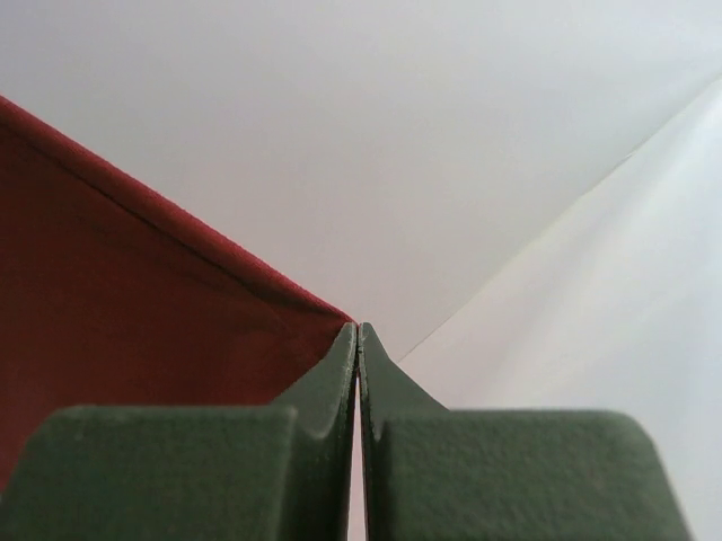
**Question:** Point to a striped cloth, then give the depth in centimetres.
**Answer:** I can't see the striped cloth here.

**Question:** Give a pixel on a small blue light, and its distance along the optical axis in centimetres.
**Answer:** I can't answer that: there isn't a small blue light in the photo.

